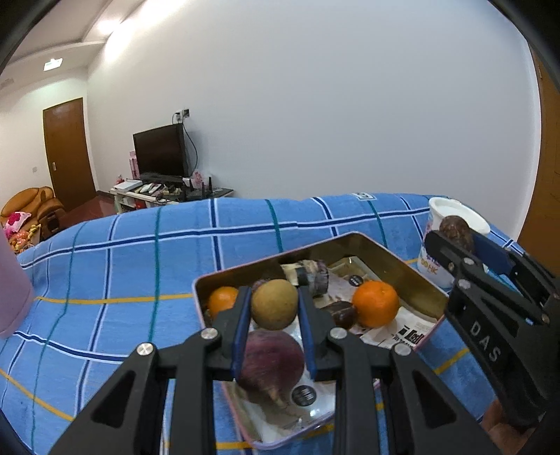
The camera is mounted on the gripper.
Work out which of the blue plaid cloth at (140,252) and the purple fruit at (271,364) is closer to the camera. The purple fruit.
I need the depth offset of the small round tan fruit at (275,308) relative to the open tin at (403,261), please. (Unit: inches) About -3.7 in.
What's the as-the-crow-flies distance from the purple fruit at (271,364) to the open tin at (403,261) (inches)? About 6.7 in.
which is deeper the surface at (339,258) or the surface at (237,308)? The surface at (339,258).
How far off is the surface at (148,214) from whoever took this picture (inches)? About 10.4 in.
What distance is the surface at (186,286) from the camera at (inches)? About 9.1 in.
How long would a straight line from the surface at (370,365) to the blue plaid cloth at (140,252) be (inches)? About 10.8 in.
